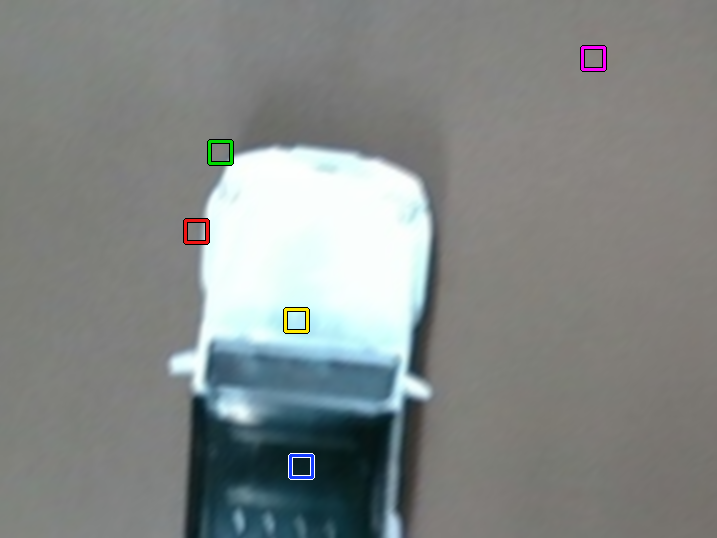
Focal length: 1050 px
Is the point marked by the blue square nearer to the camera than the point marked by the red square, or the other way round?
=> the point marked by the blue square
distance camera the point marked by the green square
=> about 26.3 cm
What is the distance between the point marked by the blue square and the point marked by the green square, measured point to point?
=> about 8.2 cm
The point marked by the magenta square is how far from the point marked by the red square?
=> about 10.7 cm
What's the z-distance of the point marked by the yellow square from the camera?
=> about 23.6 cm
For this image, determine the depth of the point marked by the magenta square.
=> about 25.8 cm
